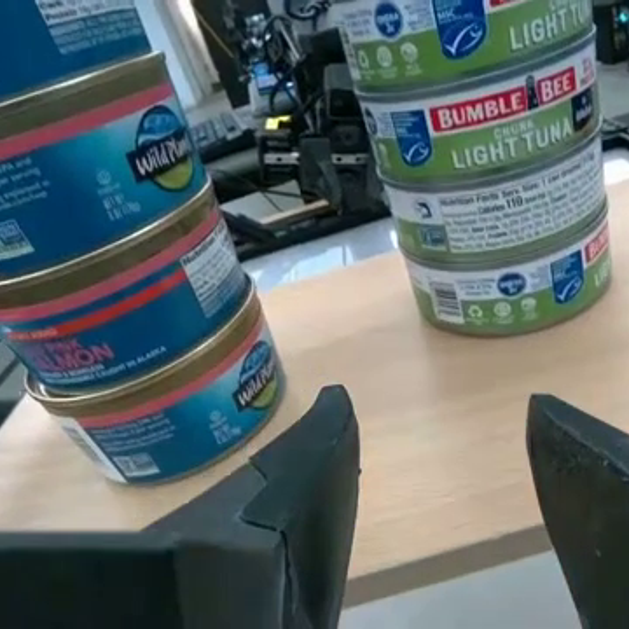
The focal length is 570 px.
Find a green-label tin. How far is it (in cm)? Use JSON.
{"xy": [463, 131], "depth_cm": 17.7}
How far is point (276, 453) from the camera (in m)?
0.079
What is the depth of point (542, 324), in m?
0.212
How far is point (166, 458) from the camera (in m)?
0.187
